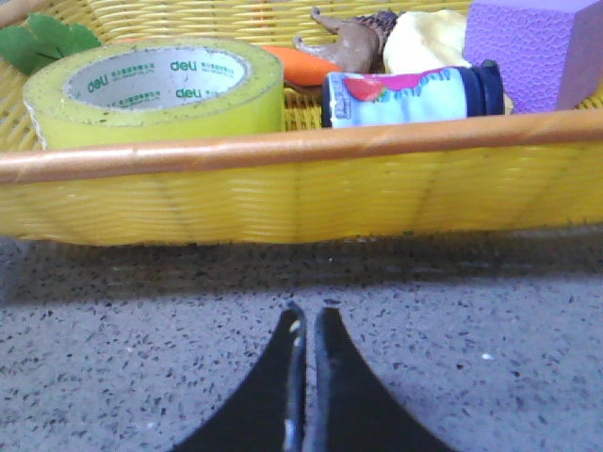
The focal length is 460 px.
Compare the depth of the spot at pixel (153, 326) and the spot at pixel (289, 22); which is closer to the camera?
The spot at pixel (153, 326).
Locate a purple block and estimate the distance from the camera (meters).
(532, 48), 0.249m
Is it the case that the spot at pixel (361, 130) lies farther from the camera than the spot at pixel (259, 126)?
No.
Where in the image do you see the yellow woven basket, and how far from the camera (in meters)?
(284, 201), 0.156m
